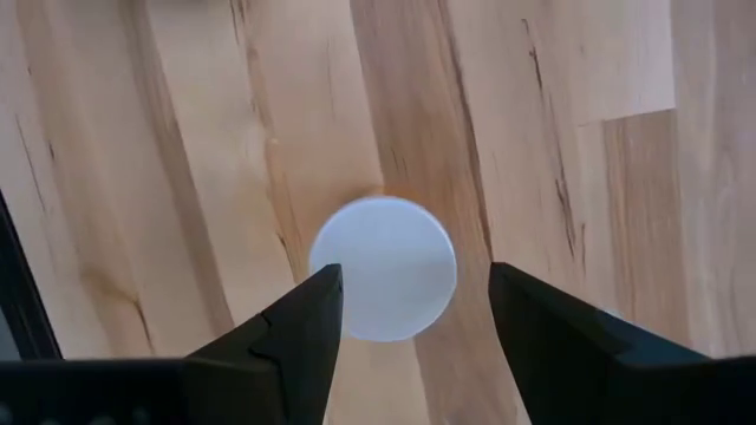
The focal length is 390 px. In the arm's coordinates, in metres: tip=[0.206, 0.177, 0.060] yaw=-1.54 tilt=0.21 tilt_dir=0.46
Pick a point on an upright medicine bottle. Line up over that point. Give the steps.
Upright medicine bottle: at (382, 268)
Where the gripper would land: (422, 274)
Offset right in the image ≈ -0.012 m
Offset up in the image ≈ 0.001 m
Image right, in the arm's axes = (cos(yaw), sin(yaw)) = (cos(-1.54), sin(-1.54)) = (0.031, -1.000)
Image up, in the arm's axes = (-sin(yaw), cos(yaw)) = (1.000, 0.031)
Move = offset right × image right + offset up × image up = -0.012 × (0.031, -1.000) + 0.001 × (1.000, 0.031) = (0.001, 0.012) m
Goal = tip + move = (0.206, 0.177) + (0.001, 0.012) = (0.207, 0.189) m
Length of the move = √(0.001² + 0.012²) = 0.012 m
Lined up to begin with (within 0.02 m)? 0.012 < 0.02, so yes
